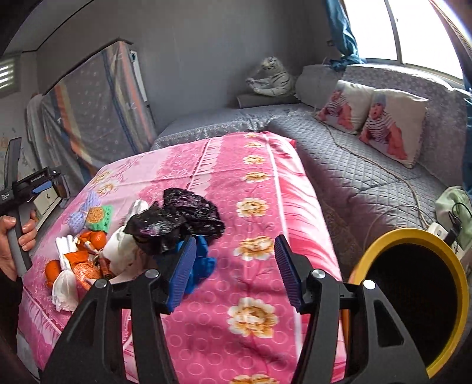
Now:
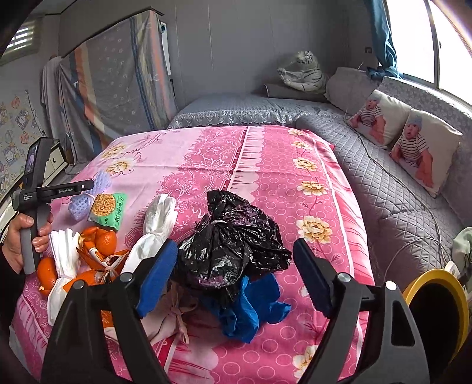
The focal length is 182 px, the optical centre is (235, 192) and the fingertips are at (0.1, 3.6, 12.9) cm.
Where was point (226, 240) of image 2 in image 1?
[165, 214]
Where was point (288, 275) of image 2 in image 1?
[224, 242]
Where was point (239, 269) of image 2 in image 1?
[170, 228]
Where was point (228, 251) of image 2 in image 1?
[164, 219]
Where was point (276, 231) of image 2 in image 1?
[214, 210]
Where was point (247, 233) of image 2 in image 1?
[186, 212]
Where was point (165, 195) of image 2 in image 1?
[139, 201]
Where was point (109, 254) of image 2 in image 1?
[101, 248]
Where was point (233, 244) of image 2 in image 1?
[171, 216]
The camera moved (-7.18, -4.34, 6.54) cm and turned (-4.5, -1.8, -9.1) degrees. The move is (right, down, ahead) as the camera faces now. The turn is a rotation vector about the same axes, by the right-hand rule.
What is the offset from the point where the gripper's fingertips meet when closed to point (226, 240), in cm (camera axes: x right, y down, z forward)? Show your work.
In image 1: (165, 214)
Lens distortion: too large to triangulate
Depth ≈ 14.4 cm
Right of the camera = (x - centre x) · depth / focal length = (226 - 235) · 14.4 / 182 = -0.7 cm
Down from the camera = (y - centre y) · depth / focal length = (240 - 192) · 14.4 / 182 = 3.8 cm
Offset = (right, down, depth) - fingertips = (-0.7, 3.8, 14.4) - (0.1, 3.6, 12.9) = (-0.8, 0.2, 1.5) cm
Would closing now pinch that exact spot? maybe
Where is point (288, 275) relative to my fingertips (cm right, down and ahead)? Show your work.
In image 1: (224, 242)
Lens distortion: too large to triangulate
Depth ≈ 17.4 cm
Right of the camera ≈ 5.6 cm
Down from the camera ≈ 8.9 cm
Offset = (right, down, depth) - fingertips = (5.6, 8.9, 17.4) - (0.1, 3.6, 12.9) = (5.5, 5.3, 4.5) cm
Would closing now pinch that exact spot? no
